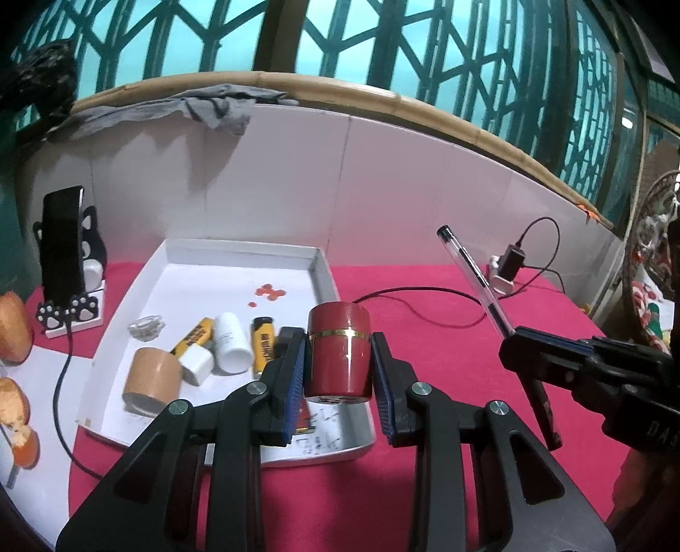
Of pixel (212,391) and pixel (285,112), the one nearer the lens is pixel (212,391).
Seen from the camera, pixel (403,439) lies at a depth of 2.6 in.
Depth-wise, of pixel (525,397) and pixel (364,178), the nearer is pixel (525,397).
